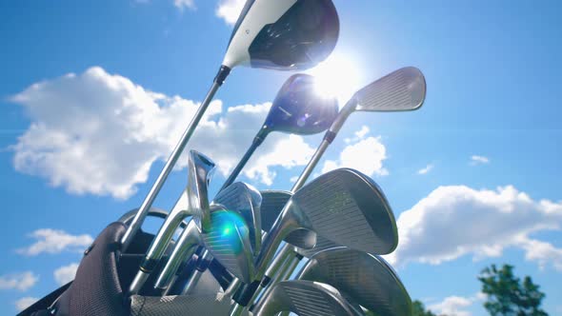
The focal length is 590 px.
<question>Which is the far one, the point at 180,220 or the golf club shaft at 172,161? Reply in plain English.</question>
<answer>The golf club shaft at 172,161 is more distant.</answer>
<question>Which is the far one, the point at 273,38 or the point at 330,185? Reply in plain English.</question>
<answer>The point at 273,38 is more distant.</answer>
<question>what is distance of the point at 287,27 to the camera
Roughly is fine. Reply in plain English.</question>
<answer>Depth: 79 cm.</answer>
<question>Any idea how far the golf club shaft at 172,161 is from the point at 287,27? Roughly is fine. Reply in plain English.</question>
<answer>Looks like 24 cm.</answer>
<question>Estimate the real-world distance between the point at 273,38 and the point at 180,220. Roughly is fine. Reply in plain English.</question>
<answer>Best guess: 30 cm.</answer>
